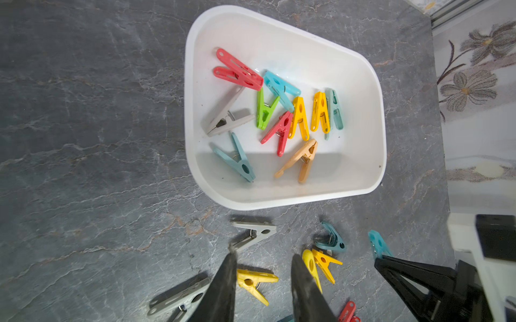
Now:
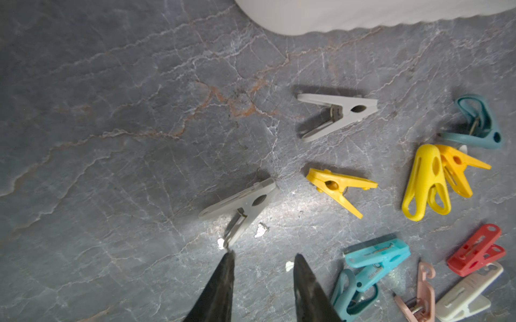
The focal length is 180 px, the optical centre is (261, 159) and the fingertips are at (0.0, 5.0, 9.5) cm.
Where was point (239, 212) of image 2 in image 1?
[180, 308]
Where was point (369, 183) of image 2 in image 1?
[273, 278]
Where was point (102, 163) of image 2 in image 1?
[74, 274]
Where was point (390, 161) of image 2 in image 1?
[287, 260]
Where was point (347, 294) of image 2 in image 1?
out of view
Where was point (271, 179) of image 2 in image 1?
[207, 279]
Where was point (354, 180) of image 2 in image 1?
[263, 277]
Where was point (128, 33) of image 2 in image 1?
[127, 184]
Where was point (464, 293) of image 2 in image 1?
out of view
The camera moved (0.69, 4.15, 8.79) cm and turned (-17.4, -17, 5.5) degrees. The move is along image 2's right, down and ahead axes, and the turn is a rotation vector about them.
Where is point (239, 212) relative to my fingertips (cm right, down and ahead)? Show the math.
In image 1: (180, 308)
Lens distortion: small, but non-square pixels can throw off triangulation
Estimated depth ~ 12.8 cm
Right of the camera ~ -1.6 cm
Down from the camera ~ 3.6 cm
From the fingertips = (right, down, depth) - fingertips = (-1.6, 3.6, 12.8) - (0.0, 5.0, 9.5) = (-1.6, -1.4, 3.3) cm
Between the fingers? no
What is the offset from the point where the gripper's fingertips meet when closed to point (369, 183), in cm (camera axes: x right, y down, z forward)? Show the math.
In image 1: (273, 278)
Lens distortion: small
Without the rotation = (273, 278) rotated by (17.4, 17, -5.5) degrees = (332, 212)
Shift in x = 332 - 369 = -37 px
Pixels from centre = 332 - 261 = 71 px
Depth = (focal length * move right - pixels from centre * move ahead) / shift = (180 * 0.69 - 71 * 8.79) / (-37) = (124.2 - 624.09) / (-37) = -499.89 / (-37) = 13.5 cm
Right of the camera = (x - centre x) * depth / focal length = (369 - 261) * 13.5 / 180 = 8.1 cm
Down from the camera = (y - centre y) * depth / focal length = (183 - 159) * 13.5 / 180 = 1.8 cm
From the fingertips = (right, down, depth) - fingertips = (8.1, 1.8, 13.5) - (0.0, 5.0, 9.5) = (8.1, -3.2, 4.0) cm
Between the fingers? no
